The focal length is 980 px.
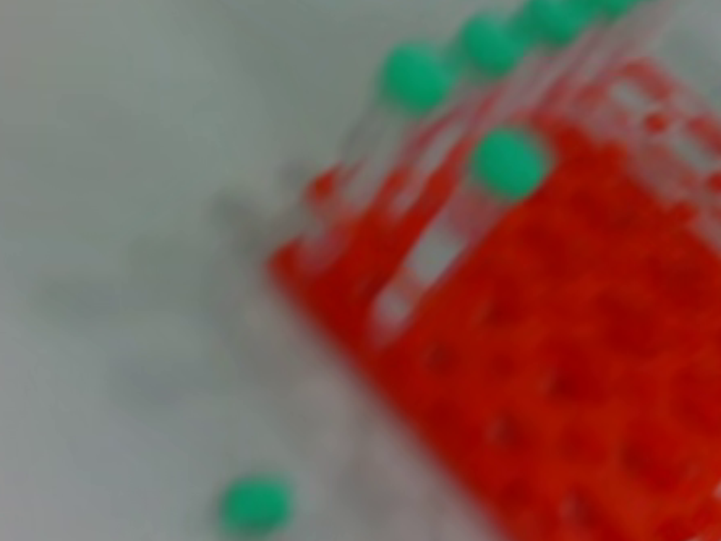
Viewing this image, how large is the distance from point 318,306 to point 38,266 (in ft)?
0.336

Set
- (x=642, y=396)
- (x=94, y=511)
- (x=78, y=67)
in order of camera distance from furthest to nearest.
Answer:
(x=78, y=67), (x=642, y=396), (x=94, y=511)

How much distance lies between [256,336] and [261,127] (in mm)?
105

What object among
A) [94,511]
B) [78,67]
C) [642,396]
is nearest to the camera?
[94,511]

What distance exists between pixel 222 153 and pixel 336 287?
3.26 inches

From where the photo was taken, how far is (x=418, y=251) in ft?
1.047

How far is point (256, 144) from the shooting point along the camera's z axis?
1.364 feet

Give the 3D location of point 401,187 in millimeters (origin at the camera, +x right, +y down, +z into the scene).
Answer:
(14, -30, 353)

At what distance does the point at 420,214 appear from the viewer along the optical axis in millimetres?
350

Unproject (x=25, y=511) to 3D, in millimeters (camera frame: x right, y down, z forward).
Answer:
(-101, 72, 296)

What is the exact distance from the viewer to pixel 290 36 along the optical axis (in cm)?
46.3

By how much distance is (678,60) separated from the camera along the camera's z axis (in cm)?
57.5

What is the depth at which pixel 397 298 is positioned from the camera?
337mm

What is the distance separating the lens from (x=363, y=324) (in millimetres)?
361

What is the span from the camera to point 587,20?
0.360m

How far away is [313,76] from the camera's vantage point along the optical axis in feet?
1.485

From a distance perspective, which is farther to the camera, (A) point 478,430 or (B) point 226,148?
(B) point 226,148

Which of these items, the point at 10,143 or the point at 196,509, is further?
the point at 10,143

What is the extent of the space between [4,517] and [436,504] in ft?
0.480

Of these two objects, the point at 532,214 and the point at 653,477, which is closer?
the point at 653,477

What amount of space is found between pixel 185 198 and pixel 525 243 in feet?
0.433

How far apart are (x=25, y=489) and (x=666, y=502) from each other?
7.91 inches

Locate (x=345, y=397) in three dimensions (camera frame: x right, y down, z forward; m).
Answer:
(-0.005, 0.047, 0.363)
